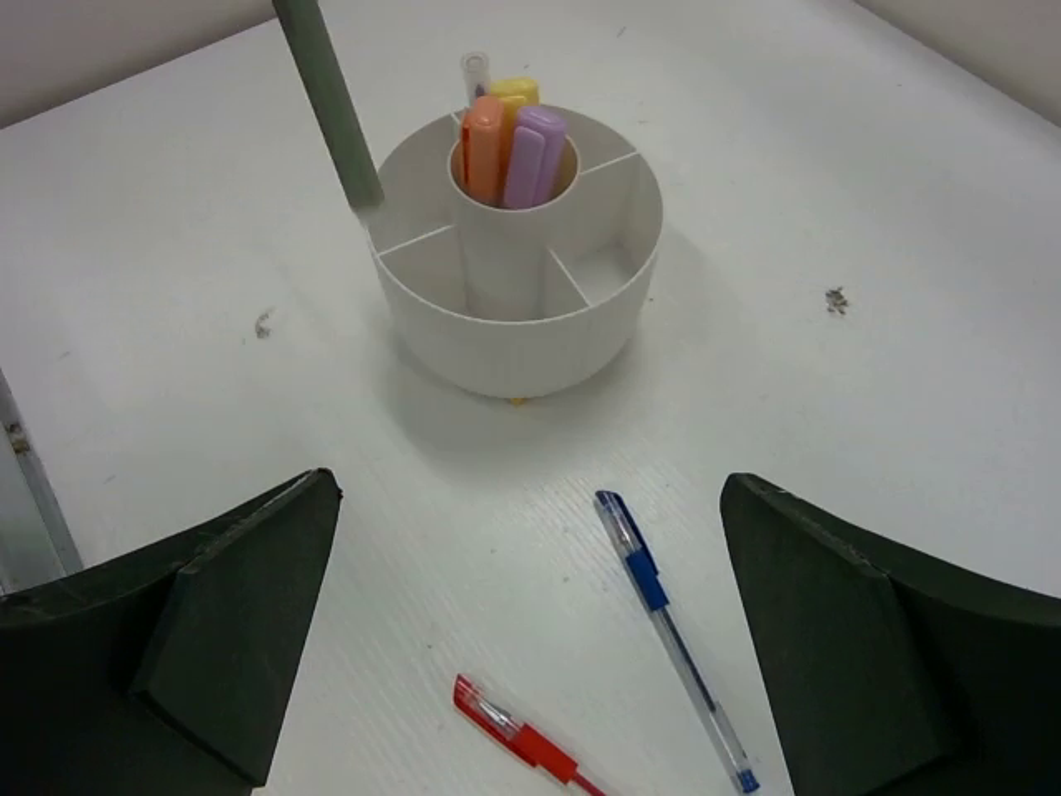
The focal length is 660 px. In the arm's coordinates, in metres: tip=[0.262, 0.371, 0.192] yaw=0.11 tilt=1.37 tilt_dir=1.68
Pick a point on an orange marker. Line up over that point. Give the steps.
Orange marker: at (481, 128)
Spot straight below the gripper: (525, 632)
Gap right in the image ≈ -0.020 m
Gap up in the image ≈ 0.176 m
Image right, in the arm's axes = (cos(yaw), sin(yaw)) = (cos(0.11), sin(0.11)) = (0.994, 0.110)
Image up, in the arm's axes = (-sin(yaw), cos(yaw)) = (-0.110, 0.994)
Move = gap right × image right + gap up × image up = -0.020 × (0.994, 0.110) + 0.176 × (-0.110, 0.994) = (-0.039, 0.173) m
Target = tip + move = (0.262, 0.371) + (-0.039, 0.173) = (0.223, 0.544) m
Length of the move = √((-0.039)² + 0.173²) = 0.177 m
Lined up already (within 0.02 m)? 0.177 ≥ 0.02, so no
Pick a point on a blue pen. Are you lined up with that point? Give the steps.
Blue pen: at (617, 518)
Spot straight below the gripper: (525, 632)
Gap right in the image ≈ 0.046 m
Gap up in the image ≈ 0.054 m
Image right, in the arm's axes = (cos(yaw), sin(yaw)) = (cos(0.11), sin(0.11)) = (0.994, 0.110)
Image up, in the arm's axes = (-sin(yaw), cos(yaw)) = (-0.110, 0.994)
Move = gap right × image right + gap up × image up = 0.046 × (0.994, 0.110) + 0.054 × (-0.110, 0.994) = (0.040, 0.059) m
Target = tip + move = (0.262, 0.371) + (0.040, 0.059) = (0.302, 0.430) m
Length of the move = √(0.040² + 0.059²) = 0.071 m
Lined up (within 0.02 m)? 0.071 ≥ 0.02, so no
